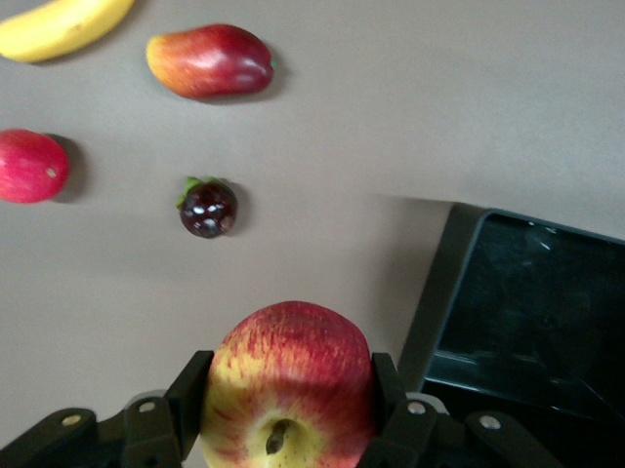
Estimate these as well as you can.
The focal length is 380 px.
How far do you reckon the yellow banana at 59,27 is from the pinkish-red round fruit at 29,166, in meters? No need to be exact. Roughly 0.13 m
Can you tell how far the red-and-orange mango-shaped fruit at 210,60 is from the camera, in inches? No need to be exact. Roughly 13 in
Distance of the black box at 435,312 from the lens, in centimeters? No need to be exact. Roughly 37 cm
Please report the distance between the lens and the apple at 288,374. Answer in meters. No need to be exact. Roughly 0.12 m
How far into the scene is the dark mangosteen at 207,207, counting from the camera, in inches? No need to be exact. Roughly 15 in
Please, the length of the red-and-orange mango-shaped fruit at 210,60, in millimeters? Roughly 115 mm
